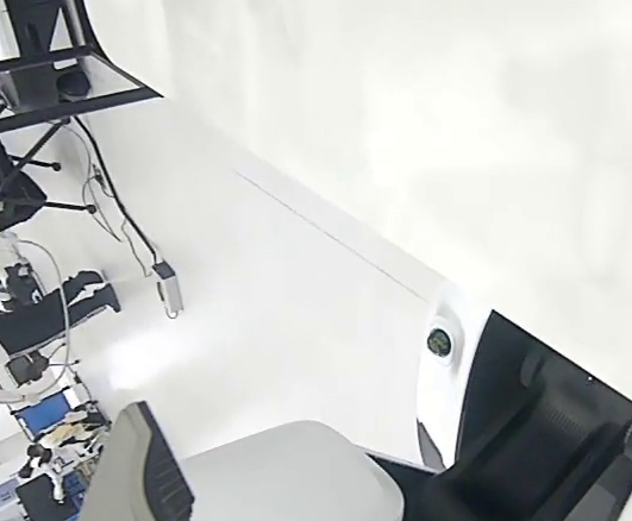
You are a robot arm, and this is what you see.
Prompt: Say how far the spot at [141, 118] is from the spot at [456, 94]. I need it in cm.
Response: 225.7 cm

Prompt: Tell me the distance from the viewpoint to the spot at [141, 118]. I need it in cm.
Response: 241.0 cm

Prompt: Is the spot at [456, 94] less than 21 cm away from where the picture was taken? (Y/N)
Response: N

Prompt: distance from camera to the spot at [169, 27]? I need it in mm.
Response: 541 mm

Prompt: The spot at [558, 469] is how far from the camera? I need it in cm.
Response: 74.0 cm

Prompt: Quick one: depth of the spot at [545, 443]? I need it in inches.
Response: 30.4 in

